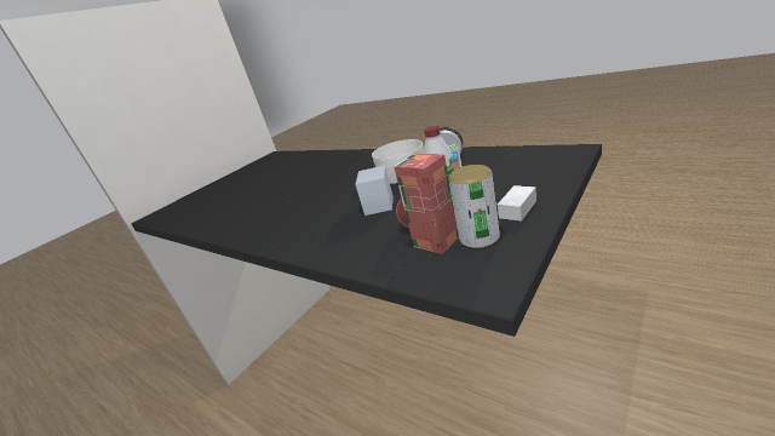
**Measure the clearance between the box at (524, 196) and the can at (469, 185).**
36 mm

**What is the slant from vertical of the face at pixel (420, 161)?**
89 deg

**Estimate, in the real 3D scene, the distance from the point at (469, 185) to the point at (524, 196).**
160 mm

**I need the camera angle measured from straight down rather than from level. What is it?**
64 deg

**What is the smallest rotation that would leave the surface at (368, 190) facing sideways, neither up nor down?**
0 deg

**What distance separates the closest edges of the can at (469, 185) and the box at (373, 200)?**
201 mm

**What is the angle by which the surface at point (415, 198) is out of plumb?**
0 deg

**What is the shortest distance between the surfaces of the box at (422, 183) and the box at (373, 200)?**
145 mm

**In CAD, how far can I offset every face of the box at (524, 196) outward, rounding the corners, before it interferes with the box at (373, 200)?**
233 mm

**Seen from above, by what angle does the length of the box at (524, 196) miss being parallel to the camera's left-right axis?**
52 deg

